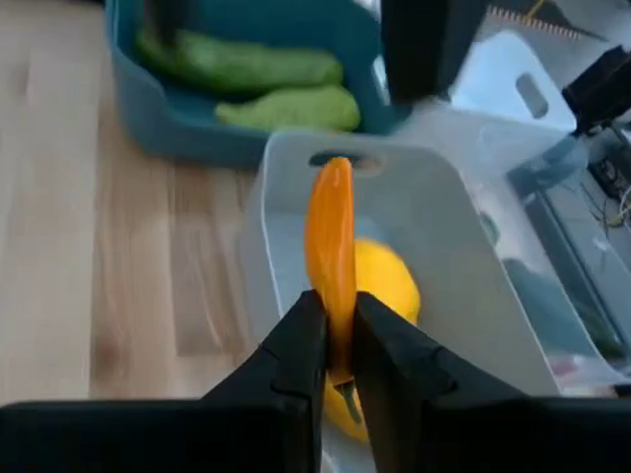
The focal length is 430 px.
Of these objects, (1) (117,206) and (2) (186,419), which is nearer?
(2) (186,419)

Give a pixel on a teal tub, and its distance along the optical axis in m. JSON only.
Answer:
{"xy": [186, 129], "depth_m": 0.258}

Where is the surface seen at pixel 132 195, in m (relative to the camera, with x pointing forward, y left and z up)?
(0.268, 0.118, 0.027)

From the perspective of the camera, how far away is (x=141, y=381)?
217 millimetres

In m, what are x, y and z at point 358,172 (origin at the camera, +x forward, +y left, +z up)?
(0.294, -0.029, 0.043)

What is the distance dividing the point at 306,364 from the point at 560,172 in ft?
1.42

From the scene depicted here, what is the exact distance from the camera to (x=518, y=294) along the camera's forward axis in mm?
322

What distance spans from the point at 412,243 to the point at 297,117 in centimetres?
12.4

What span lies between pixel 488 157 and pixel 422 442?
39.5cm

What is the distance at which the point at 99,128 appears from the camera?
0.28m

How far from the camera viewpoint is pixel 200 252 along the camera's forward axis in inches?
10.60

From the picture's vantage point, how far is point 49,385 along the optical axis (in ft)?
0.65

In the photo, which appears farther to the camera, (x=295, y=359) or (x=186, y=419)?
(x=295, y=359)

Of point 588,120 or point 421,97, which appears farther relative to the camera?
point 588,120

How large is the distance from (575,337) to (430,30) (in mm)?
267

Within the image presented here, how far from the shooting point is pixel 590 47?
3650mm

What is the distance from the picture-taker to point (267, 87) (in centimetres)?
32.8

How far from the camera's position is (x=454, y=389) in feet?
0.20
